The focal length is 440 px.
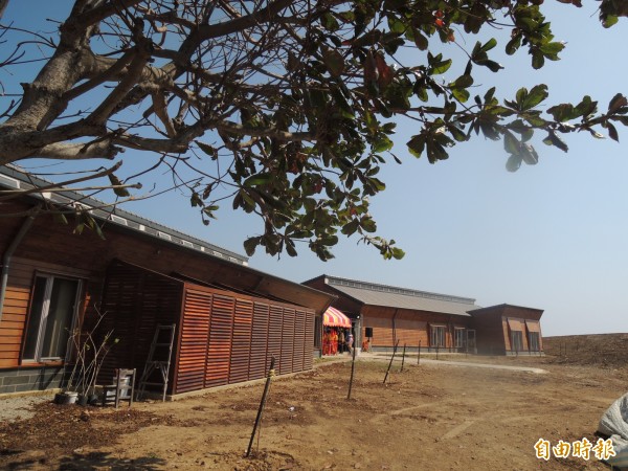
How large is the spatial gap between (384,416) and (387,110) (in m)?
7.59

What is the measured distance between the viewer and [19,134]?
117 inches

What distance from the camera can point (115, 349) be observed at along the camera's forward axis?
33.6 feet

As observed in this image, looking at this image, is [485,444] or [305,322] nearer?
[485,444]

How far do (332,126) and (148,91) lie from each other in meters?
1.79

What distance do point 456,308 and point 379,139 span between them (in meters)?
42.8

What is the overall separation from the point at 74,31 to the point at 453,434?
8.26m

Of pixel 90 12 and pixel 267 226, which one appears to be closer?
pixel 90 12

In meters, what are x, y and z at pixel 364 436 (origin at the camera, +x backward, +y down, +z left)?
(-7.54, 3.44, -0.87)

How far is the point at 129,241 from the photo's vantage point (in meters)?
10.5

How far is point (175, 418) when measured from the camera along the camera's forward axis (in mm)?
8062

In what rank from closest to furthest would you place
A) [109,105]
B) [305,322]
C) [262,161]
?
[109,105], [262,161], [305,322]

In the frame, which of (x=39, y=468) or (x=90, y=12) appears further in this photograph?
(x=39, y=468)

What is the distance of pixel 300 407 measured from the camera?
9812 millimetres

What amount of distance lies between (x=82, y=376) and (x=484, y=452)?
832 centimetres

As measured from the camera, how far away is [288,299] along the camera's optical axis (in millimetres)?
18969

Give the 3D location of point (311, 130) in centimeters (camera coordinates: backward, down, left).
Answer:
(-439, -104, 3)

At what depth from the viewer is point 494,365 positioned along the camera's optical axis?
89.5 feet

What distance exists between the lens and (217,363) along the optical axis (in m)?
11.6

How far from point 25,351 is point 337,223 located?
7172 mm

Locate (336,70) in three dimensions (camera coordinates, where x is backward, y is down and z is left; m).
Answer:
(-3.41, -1.27, -0.17)

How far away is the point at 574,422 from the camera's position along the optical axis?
9984 mm

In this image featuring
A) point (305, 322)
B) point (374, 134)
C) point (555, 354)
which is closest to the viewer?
point (374, 134)
